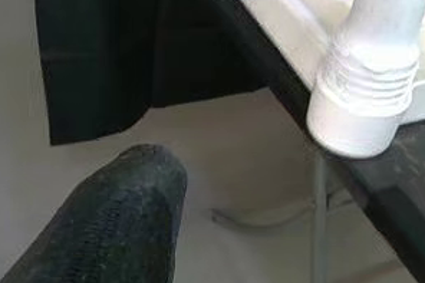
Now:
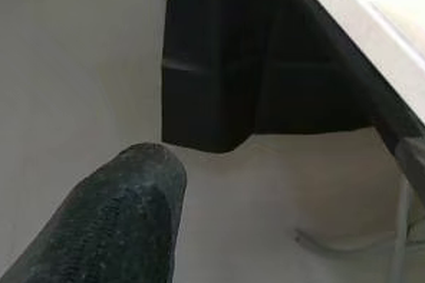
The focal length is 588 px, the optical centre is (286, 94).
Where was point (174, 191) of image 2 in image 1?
on the gripper
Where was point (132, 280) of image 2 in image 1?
on the gripper
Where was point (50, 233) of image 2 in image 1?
on the gripper
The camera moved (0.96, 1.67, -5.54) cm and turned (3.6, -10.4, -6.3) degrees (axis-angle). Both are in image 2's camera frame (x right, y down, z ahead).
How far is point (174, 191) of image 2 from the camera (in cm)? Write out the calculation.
Match in image 1: it moves with the camera, so can't triangulate
Depth ≈ 8.9 cm
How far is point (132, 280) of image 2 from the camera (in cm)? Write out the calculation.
Match in image 1: it moves with the camera, so can't triangulate
Depth ≈ 7.1 cm
